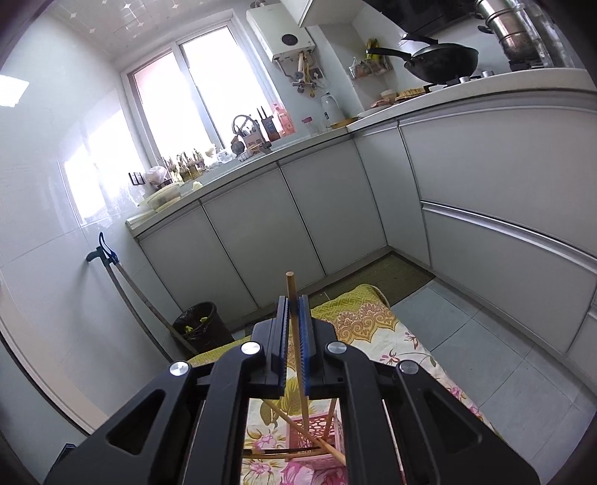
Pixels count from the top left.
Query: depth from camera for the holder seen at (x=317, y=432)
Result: 26 cm
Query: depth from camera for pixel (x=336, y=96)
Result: 139 cm
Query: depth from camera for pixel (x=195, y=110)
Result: 143 cm
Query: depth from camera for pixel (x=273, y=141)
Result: 147 cm
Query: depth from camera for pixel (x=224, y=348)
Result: 63 cm
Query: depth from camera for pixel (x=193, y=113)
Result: 143 cm
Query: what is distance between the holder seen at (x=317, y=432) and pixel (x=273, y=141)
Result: 159 cm
